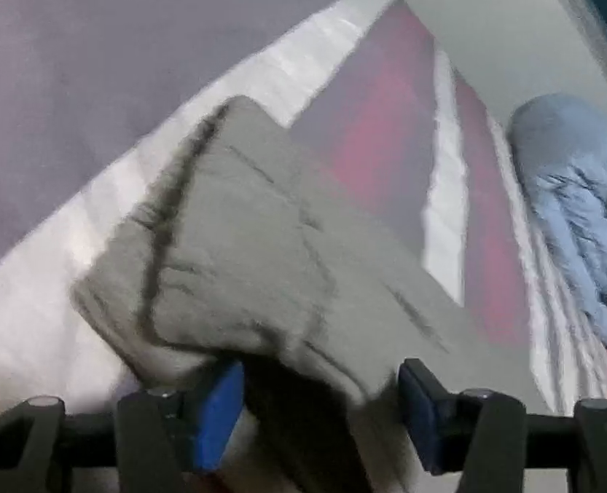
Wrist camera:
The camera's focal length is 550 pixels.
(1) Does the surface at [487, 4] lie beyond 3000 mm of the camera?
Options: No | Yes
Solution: No
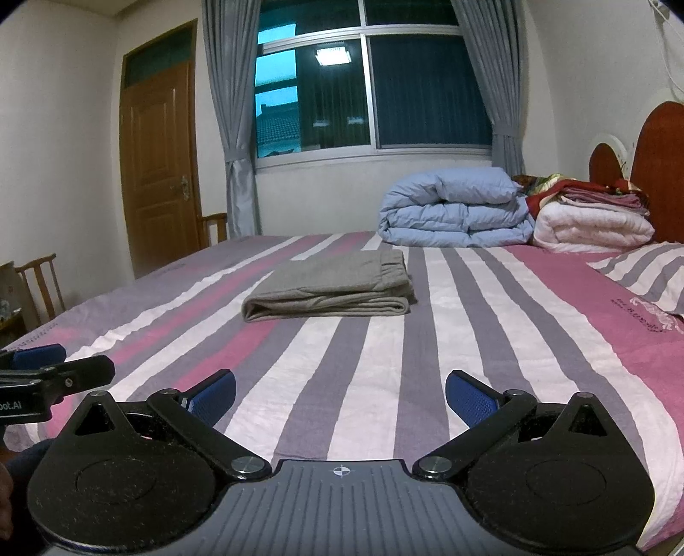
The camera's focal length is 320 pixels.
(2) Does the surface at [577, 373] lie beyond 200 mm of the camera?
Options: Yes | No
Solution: Yes
